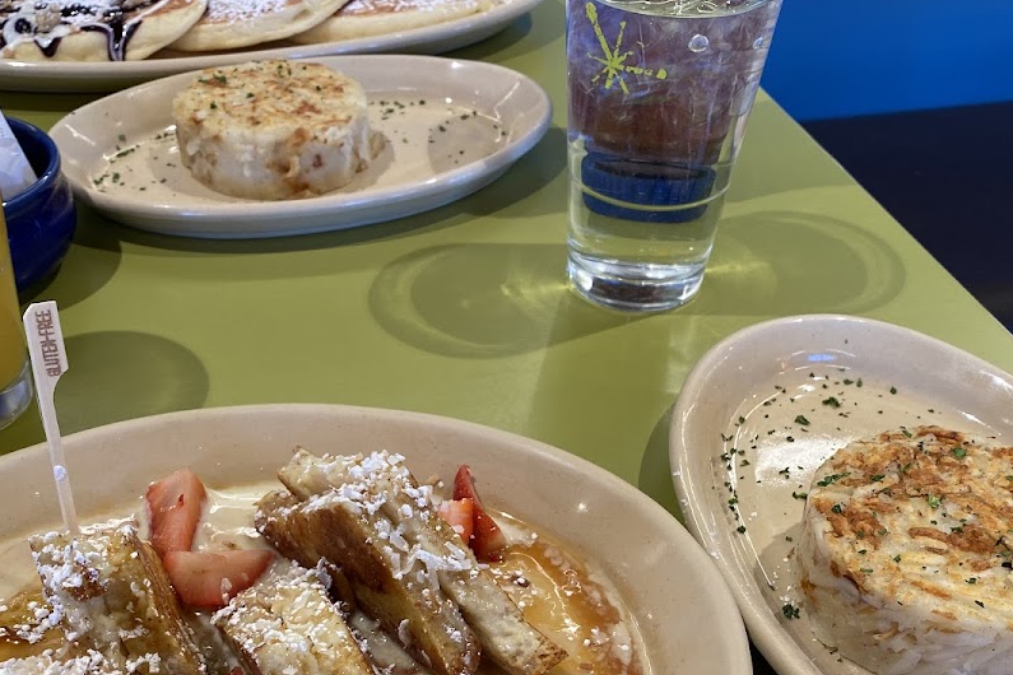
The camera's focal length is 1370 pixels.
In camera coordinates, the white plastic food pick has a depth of 42.9 centimetres.
